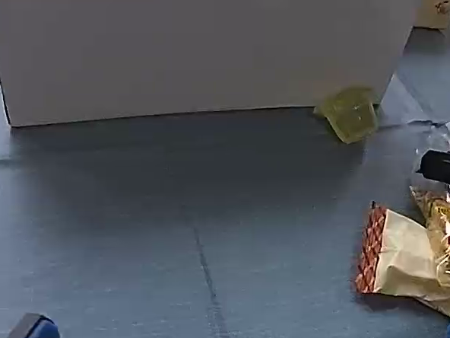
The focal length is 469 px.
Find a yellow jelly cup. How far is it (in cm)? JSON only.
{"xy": [351, 113], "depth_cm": 32.5}
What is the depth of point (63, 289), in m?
0.22
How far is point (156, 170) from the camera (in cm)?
28.3
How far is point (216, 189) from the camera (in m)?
0.28
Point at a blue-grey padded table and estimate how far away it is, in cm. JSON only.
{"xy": [128, 264], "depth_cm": 23.7}
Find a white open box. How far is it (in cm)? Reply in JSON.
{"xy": [189, 21], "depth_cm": 26.6}
